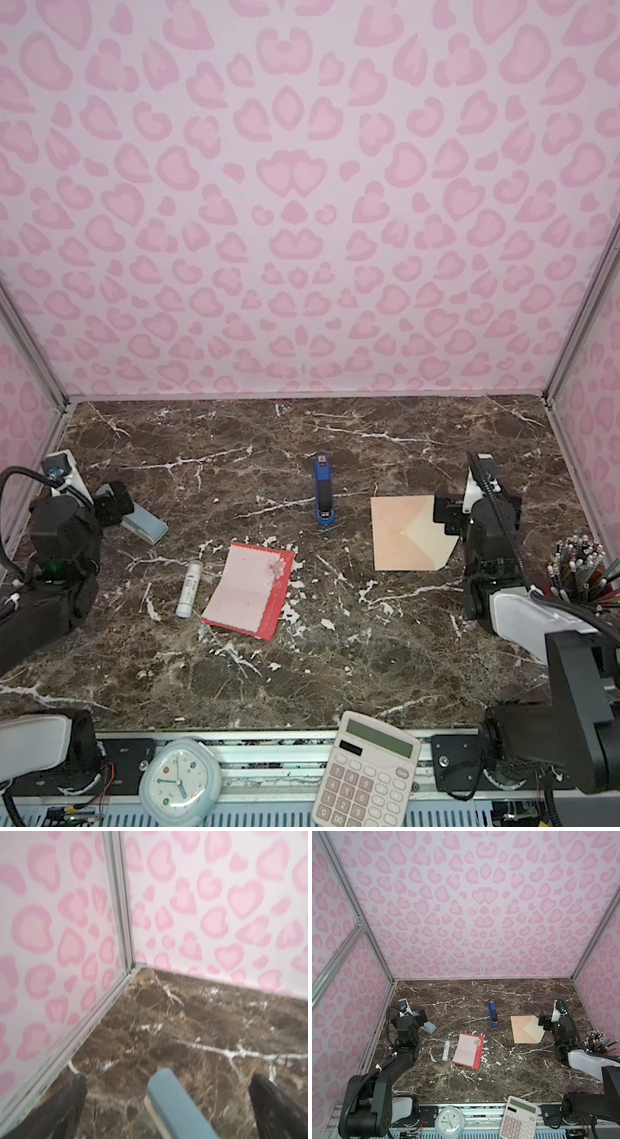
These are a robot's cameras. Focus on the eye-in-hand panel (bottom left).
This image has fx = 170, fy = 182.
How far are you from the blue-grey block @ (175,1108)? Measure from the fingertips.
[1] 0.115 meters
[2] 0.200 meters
1
